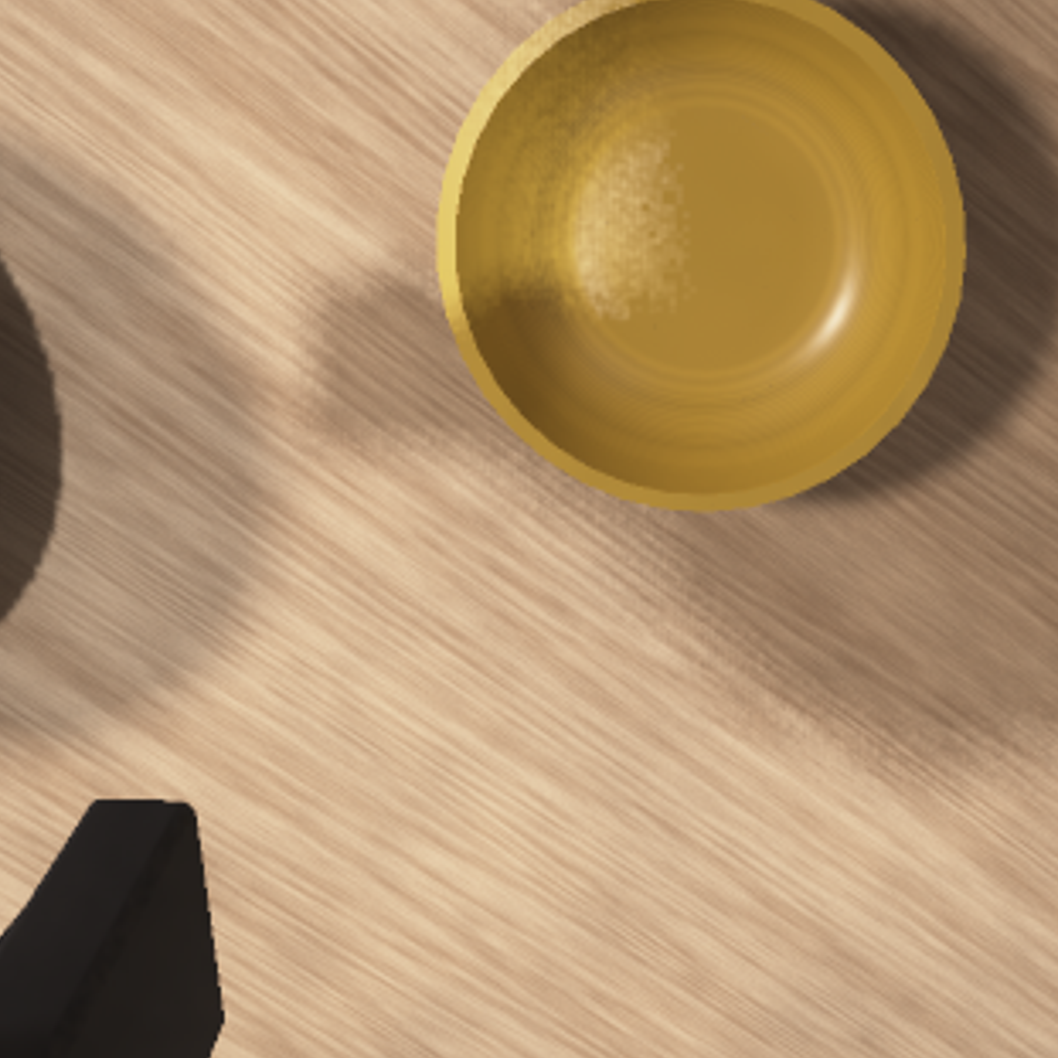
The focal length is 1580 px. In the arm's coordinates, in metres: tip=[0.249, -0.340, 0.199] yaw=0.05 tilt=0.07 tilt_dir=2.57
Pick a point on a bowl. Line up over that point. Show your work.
Bowl: pixel (702, 243)
Going straight down, the gripper lands at: (748, 335)
Offset right in the picture ≈ -0.008 m
Offset up in the picture ≈ 0.015 m
Picture right, in the arm's axes = (cos(yaw), sin(yaw)) = (cos(0.05), sin(0.05)) = (0.999, 0.050)
Picture up, in the arm's axes = (-sin(yaw), cos(yaw)) = (-0.050, 0.999)
Move = offset right · picture right + offset up · picture up = -0.008 · (0.999, 0.050) + 0.015 · (-0.050, 0.999) = (-0.009, 0.015) m
Target = tip + move = (0.249, -0.340) + (-0.009, 0.015) = (0.240, -0.325) m
Length of the move = √((-0.009)² + 0.015²) = 0.017 m
Already lined up (within 0.02 m)? 0.017 < 0.02, so yes
